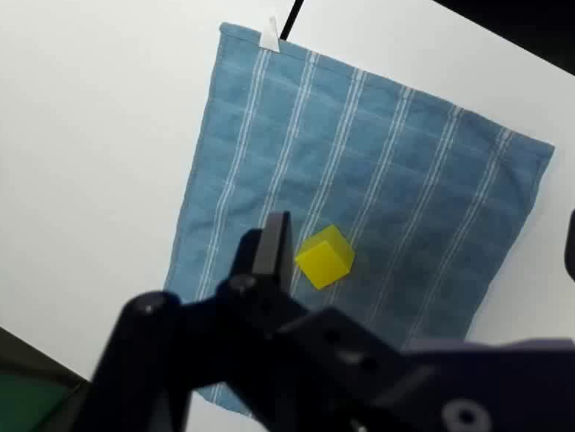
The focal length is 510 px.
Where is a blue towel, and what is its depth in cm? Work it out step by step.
Position in the image: (329, 144)
Opposite edges: (194, 159), (518, 231)
Apparent span = sqrt((518 - 194)^2 + (231 - 159)^2) = 332 px
Physical span: about 40.6 cm
Distance from the camera = focal length * physical span / apparent span = 510 * 40.6 / 332 = 62.4 cm
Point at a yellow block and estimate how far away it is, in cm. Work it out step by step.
Position in the image: (325, 253)
Opposite edges: (305, 273), (346, 241)
Apparent span = sqrt((346 - 305)^2 + (273 - 241)^2) = 52 px
Physical span: about 6.3 cm
Distance from the camera = focal length * physical span / apparent span = 510 * 6.3 / 52 = 61.8 cm
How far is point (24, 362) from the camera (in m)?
1.229
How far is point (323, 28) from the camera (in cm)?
56.8
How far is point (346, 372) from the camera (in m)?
0.083
